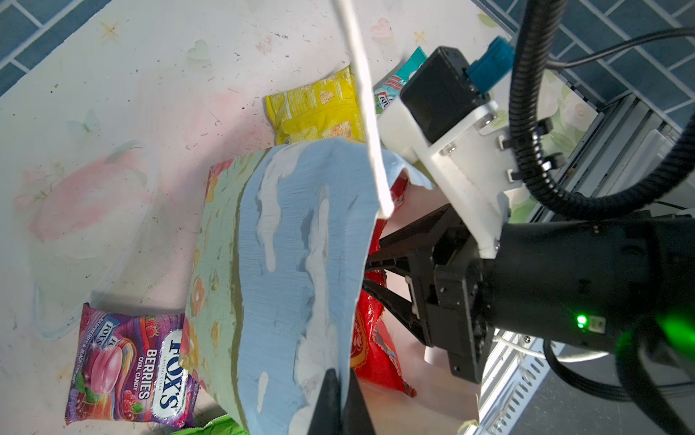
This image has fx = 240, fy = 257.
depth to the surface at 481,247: 12.3 centimetres
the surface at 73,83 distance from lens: 36.5 centimetres
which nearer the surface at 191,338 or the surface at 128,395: the surface at 191,338
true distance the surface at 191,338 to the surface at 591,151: 64.2 centimetres
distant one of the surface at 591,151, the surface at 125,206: the surface at 591,151
